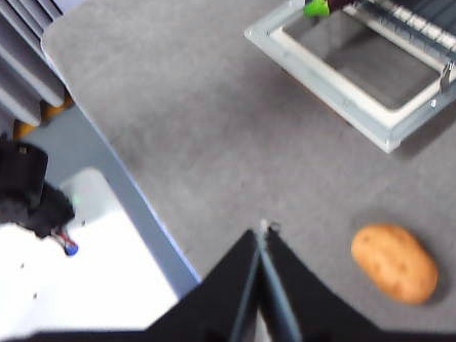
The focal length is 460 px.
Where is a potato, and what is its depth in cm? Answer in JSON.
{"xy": [387, 252], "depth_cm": 46.2}
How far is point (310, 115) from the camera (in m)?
0.629
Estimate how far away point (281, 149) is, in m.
0.611
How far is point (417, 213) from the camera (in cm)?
53.0
